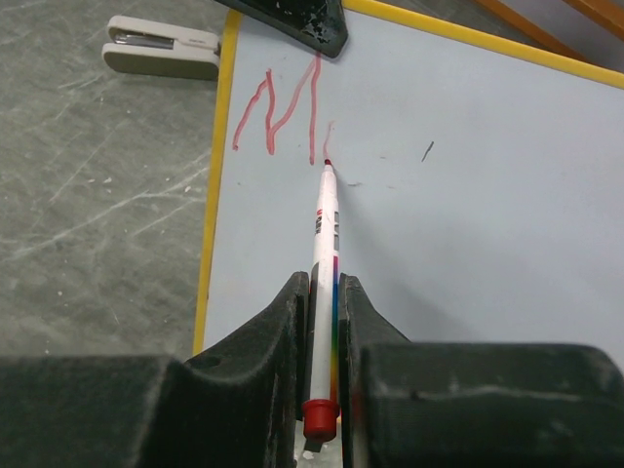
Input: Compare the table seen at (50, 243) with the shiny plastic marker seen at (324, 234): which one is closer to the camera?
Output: shiny plastic marker
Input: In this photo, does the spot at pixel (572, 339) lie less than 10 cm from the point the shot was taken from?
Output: No
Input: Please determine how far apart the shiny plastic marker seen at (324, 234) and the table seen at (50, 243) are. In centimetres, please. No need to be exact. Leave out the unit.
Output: 29
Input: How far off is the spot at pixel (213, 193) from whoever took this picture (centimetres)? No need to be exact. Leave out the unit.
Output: 22
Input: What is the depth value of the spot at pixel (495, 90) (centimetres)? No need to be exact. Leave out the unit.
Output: 19
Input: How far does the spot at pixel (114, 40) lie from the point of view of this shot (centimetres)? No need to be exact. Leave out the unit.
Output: 40
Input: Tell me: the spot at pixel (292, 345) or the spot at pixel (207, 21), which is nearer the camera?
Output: spot at pixel (292, 345)
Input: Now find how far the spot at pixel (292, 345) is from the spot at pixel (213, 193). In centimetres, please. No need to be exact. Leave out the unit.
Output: 14
